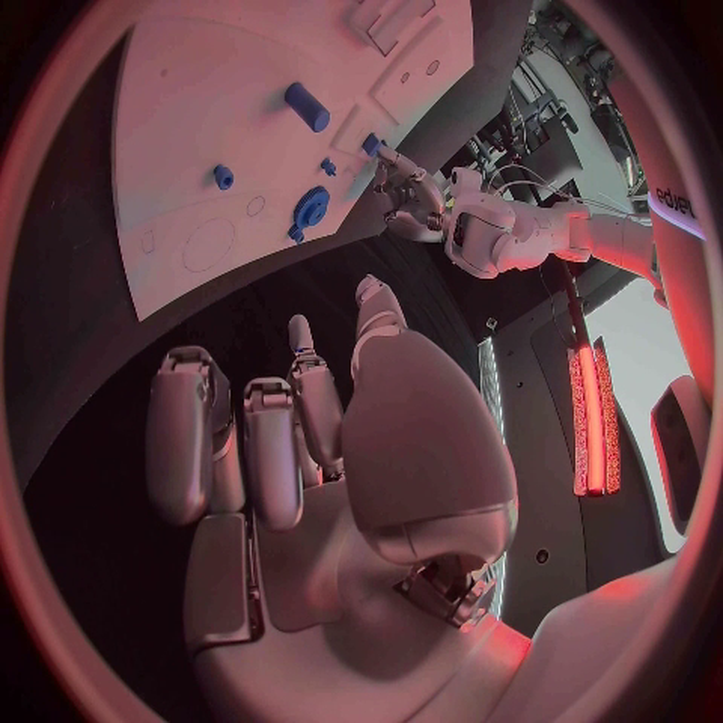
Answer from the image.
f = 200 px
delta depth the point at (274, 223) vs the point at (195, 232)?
Approximately 96 millimeters
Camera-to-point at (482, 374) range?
Approximately 2823 millimeters
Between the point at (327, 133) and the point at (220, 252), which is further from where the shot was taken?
The point at (220, 252)
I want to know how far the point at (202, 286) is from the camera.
Approximately 227 millimeters
